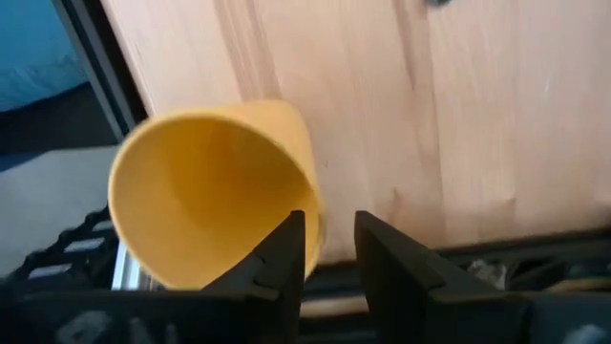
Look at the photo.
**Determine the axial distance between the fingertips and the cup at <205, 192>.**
Something like 4.5 centimetres.

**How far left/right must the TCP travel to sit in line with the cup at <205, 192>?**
6.0 centimetres to the left, more or less.

